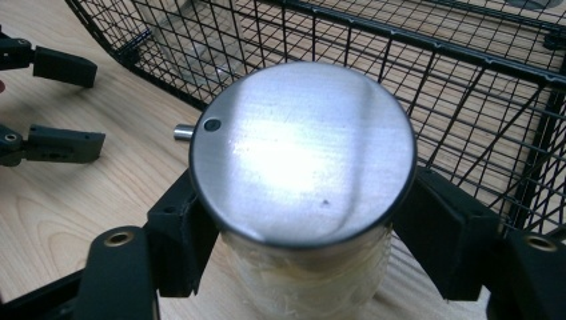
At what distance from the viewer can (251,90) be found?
0.070m

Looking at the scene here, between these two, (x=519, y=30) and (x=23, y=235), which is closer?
(x=23, y=235)

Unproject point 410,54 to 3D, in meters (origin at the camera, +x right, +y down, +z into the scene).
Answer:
(0.098, -0.082, 0.222)

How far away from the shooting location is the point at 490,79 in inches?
7.91

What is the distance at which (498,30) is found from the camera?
228mm

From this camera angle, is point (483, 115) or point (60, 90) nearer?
point (483, 115)

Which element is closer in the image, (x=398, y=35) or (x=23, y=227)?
(x=398, y=35)

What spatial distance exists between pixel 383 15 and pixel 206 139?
24.8 centimetres

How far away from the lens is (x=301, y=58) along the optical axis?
0.233m

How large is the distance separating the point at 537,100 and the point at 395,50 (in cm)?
9.8

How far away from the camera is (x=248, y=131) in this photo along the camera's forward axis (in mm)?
64

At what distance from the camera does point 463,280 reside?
6.4cm

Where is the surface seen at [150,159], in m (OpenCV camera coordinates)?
(-0.092, 0.000, 0.200)

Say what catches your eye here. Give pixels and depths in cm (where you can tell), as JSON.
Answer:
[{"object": "glass jar", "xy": [307, 280]}, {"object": "round metal lid", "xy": [303, 154]}, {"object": "wooden table", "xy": [60, 200], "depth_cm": 18.9}, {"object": "black wire basket", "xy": [427, 60]}]

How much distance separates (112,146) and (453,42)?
0.269 metres

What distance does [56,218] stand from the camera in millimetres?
183

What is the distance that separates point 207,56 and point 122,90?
0.307 ft

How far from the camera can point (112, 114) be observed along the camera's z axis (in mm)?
229
